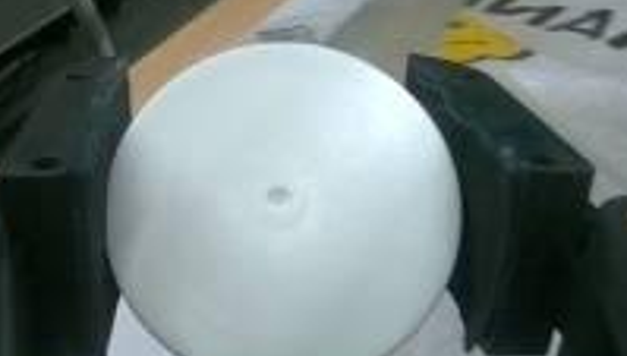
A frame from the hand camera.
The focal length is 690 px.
> Where in the image do you see the ball, and how far from the camera (in centimetres)?
column 281, row 212, 9 cm
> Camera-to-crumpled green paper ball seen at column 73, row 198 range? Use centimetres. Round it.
No crumpled green paper ball in view.
> distance camera point column 39, row 70
Use centimetres. Round it.
194
